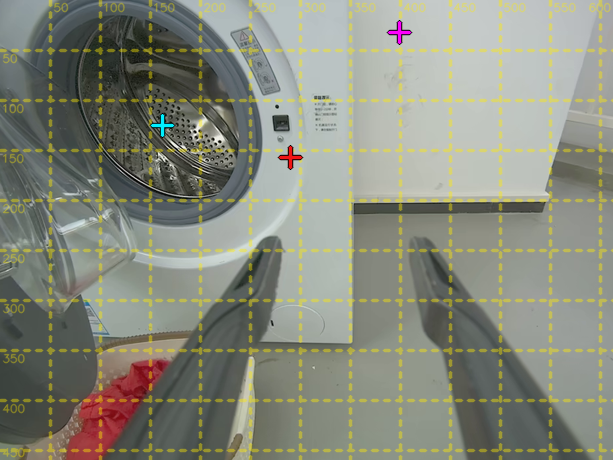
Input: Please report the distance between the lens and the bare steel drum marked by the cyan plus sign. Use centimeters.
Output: 87.1
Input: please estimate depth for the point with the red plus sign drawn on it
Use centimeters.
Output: 48.5
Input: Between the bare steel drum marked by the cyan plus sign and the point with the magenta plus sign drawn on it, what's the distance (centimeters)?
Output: 67.2
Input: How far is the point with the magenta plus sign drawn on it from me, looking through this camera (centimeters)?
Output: 85.8
